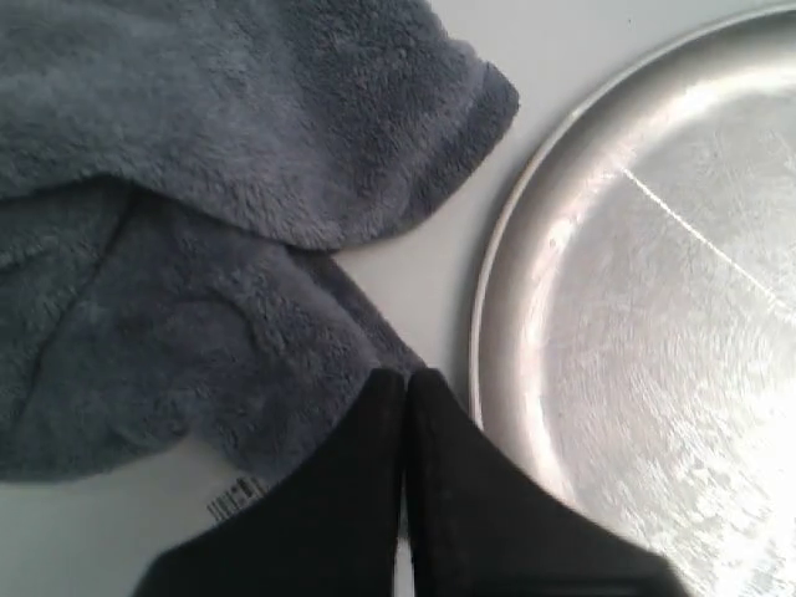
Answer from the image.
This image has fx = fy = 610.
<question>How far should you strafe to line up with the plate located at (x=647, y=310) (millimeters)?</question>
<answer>right 89</answer>
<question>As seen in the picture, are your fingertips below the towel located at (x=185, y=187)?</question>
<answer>yes</answer>
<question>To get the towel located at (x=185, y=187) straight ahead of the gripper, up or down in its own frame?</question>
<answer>up</answer>
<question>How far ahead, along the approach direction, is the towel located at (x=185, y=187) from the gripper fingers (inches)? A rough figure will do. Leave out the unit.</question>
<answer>3</answer>
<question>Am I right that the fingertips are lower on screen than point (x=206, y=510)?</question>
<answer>no</answer>
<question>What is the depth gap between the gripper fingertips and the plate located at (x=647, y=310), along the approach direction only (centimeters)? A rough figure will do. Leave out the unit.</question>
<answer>10</answer>
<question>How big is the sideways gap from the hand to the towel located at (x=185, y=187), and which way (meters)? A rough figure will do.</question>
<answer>left 0.06</answer>
